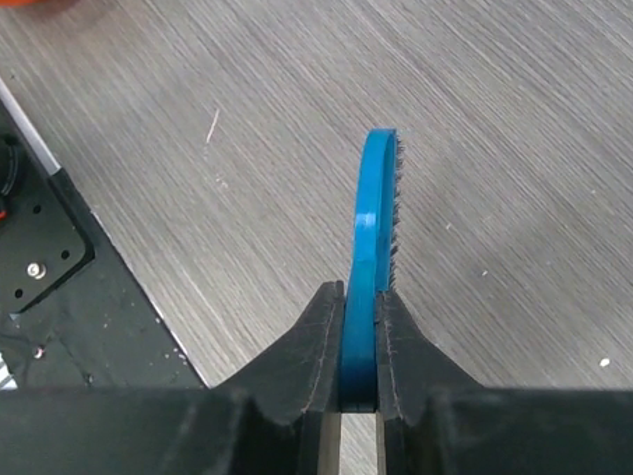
Who is nearer to the camera, the blue brush at (375, 200) or point (288, 351)? Answer: point (288, 351)
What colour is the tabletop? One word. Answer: Grey
Let me know the depth of point (55, 313). Report lengths in cm. Answer: about 37.2 cm
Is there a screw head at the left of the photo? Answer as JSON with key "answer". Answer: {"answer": "yes"}
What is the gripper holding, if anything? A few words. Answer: A blue brush
